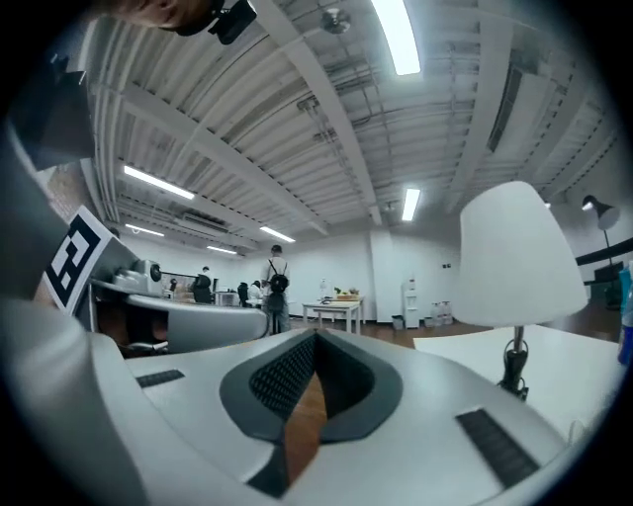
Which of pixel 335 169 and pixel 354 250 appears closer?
pixel 335 169

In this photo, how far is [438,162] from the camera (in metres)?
1.836

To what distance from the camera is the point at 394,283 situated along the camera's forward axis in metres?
3.206

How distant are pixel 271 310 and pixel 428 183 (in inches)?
142.60

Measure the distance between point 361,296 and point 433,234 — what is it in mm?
2313

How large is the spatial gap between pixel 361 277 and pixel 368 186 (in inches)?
91.38

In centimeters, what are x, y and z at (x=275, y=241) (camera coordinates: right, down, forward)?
(-140.1, -39.3, 519.8)

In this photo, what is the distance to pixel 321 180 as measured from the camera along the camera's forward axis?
2545 mm

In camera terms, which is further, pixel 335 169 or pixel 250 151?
pixel 335 169

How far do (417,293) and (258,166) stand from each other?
13.413 ft

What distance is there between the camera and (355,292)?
11.461ft

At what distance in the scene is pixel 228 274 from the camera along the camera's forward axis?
17.841 ft

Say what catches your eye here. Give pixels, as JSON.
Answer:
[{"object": "lamp", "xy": [519, 260]}]

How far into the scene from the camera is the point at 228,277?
5423 millimetres

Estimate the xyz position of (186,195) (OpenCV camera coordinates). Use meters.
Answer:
(-1.963, -0.881, 1.788)

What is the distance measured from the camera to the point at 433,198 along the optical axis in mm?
2808

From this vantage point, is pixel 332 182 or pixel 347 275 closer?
pixel 332 182

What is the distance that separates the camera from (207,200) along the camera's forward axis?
2.795m
